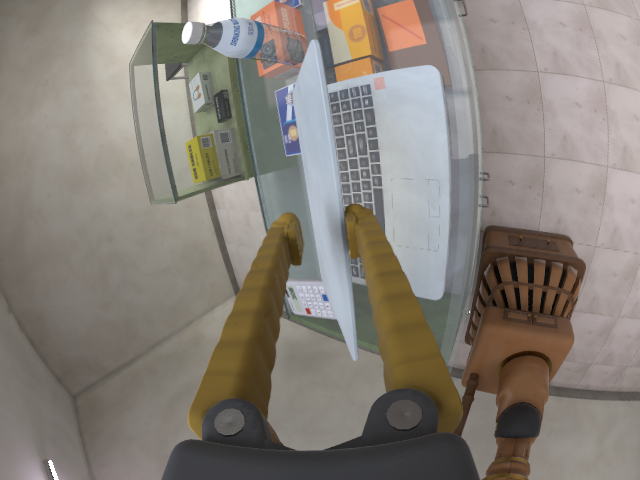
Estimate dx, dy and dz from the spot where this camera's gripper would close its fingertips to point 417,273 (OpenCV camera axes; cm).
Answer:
(15.2, 6.2, 14.1)

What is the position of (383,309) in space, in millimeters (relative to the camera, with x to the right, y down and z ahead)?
(26, 28, 96)

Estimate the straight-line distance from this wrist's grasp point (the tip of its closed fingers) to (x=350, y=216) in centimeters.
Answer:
3.6

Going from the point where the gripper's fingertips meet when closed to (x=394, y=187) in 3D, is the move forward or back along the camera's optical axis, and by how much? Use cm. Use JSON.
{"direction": "forward", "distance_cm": 11.1}

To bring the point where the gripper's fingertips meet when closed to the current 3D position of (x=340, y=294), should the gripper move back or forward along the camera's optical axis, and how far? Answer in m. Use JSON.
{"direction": "forward", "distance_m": 0.057}

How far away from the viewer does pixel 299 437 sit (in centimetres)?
127.4

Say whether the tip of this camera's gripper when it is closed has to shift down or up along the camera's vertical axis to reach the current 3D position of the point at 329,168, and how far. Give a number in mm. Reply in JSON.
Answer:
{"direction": "up", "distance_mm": 53}

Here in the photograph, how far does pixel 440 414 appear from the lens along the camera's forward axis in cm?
5.0

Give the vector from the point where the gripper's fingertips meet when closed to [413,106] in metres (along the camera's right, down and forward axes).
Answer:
(0.120, -0.166, 0.046)

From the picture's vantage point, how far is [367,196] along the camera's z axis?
0.376 meters

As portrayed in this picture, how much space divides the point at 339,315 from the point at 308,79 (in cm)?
29.4

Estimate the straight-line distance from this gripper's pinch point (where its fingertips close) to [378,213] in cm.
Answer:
17.0

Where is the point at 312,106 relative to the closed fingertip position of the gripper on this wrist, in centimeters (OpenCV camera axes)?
(-1.1, -12.3, -1.1)

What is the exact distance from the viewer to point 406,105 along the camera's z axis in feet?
0.934

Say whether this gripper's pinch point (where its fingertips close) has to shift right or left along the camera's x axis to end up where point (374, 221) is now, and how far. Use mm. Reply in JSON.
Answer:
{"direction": "right", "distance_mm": 40}

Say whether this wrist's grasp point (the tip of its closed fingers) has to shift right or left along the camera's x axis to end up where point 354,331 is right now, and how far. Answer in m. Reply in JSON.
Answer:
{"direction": "right", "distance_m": 0.035}

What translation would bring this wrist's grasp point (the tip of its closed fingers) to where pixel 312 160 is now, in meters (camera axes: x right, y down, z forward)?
(-0.012, -0.089, 0.064)

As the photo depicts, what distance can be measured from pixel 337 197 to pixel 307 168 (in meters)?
0.176

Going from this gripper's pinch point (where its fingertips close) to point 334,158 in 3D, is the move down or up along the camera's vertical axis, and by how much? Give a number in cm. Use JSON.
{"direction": "up", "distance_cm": 5.7}

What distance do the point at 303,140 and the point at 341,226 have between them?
7.45 inches
